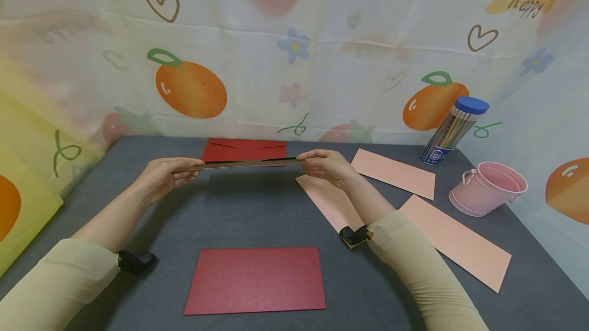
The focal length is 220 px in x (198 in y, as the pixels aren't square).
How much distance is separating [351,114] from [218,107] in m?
0.35

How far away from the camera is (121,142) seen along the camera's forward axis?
23.63 inches

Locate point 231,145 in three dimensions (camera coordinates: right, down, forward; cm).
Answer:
(-19.5, -6.3, 62.9)

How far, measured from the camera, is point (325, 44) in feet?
1.49

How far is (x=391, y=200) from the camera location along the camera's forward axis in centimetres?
53.1

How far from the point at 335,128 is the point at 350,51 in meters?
0.23

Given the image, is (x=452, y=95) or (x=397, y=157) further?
(x=397, y=157)

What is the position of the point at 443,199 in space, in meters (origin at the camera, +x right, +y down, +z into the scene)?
(0.353, 0.092, 0.546)

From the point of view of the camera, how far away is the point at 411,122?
62.8 cm

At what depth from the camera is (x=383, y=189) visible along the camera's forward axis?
0.56 meters

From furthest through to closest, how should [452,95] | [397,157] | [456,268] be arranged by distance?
[397,157]
[452,95]
[456,268]

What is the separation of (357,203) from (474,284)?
0.895 ft

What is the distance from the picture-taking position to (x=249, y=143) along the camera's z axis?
2.082ft

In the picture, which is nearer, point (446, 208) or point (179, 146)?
point (446, 208)

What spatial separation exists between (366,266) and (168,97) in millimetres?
602

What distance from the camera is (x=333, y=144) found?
663mm

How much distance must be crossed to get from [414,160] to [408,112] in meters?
0.15

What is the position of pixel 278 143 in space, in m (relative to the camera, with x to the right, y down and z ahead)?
(-0.063, -0.070, 0.642)

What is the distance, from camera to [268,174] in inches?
21.74

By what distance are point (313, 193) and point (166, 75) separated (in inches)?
17.37

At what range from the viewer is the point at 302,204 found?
502 millimetres

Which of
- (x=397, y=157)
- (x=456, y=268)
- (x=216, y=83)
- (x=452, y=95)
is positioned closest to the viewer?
(x=456, y=268)

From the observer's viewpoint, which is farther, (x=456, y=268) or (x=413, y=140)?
(x=413, y=140)
